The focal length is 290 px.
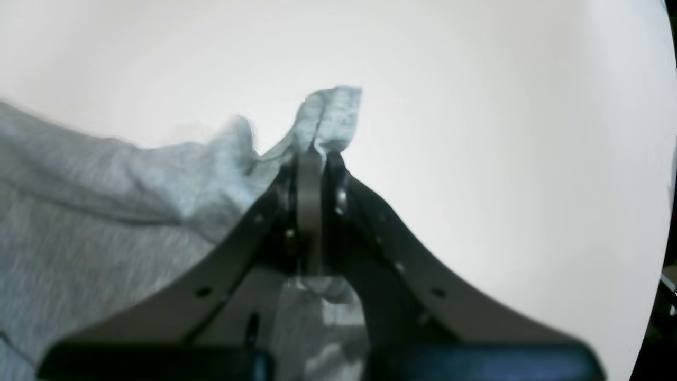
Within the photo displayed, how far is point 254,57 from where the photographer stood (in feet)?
0.748

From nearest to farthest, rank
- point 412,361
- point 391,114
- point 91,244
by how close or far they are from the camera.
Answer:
point 412,361 → point 91,244 → point 391,114

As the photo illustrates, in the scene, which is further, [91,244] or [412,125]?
[412,125]

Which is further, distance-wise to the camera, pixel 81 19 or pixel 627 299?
pixel 627 299

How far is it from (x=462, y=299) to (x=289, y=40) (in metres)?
0.238

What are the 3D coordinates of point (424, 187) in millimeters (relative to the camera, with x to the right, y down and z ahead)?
(73, -3, 250)

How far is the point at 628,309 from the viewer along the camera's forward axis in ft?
0.942

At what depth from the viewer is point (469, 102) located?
266mm

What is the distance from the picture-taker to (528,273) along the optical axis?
0.871 feet

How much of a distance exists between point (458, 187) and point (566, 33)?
0.689 feet

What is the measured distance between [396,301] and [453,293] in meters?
0.012

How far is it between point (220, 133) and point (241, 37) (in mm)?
79

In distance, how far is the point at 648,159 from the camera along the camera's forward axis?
12.06 inches

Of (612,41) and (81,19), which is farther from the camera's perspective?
(612,41)

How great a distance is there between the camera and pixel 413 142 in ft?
0.824

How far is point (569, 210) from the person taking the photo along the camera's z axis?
0.280 meters

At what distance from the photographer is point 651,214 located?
11.90 inches

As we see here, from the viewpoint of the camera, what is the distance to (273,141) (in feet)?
0.741

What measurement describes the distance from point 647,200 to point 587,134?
0.101 meters

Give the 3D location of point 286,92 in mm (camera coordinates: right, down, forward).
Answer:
(-42, -78, 232)

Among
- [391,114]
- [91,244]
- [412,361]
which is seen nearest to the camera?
[412,361]

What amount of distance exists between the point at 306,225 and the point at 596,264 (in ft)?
1.077

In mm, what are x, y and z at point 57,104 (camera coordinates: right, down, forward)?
(-195, -60, 198)
